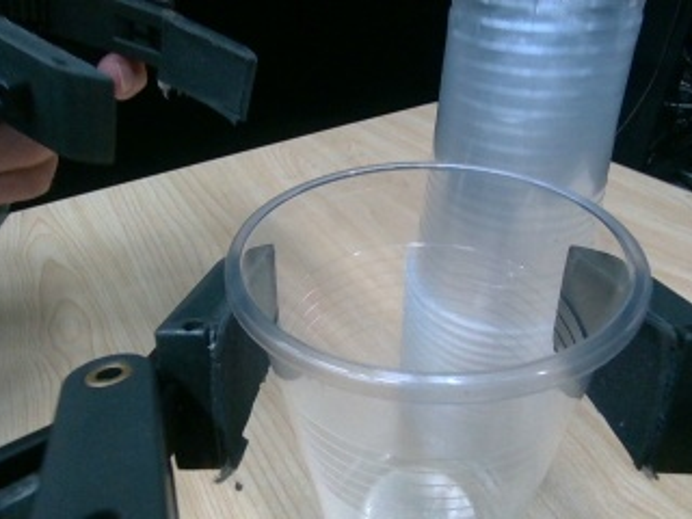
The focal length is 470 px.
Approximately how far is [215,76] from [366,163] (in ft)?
0.995

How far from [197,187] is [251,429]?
0.270m

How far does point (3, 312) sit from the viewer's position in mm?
309

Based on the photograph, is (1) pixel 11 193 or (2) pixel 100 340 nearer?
(1) pixel 11 193

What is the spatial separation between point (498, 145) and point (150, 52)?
135mm

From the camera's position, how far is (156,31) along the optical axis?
17.8cm

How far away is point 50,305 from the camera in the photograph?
31.2 cm

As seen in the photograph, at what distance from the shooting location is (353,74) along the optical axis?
110.1cm

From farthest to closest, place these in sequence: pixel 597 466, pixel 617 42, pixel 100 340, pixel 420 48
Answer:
pixel 420 48 > pixel 100 340 > pixel 597 466 > pixel 617 42

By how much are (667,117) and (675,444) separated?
1.643 metres

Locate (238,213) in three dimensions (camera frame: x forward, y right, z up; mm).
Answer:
(396, -88, 39)

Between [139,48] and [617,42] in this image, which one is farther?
[139,48]

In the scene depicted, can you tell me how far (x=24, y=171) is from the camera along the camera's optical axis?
20.8 cm

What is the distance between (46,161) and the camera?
0.687 ft

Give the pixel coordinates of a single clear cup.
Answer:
(433, 357)

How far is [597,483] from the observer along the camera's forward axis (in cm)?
19.8

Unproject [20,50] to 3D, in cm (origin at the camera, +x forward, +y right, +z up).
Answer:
(11.6, -7.8, 5.0)

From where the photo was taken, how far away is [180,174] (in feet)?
1.511
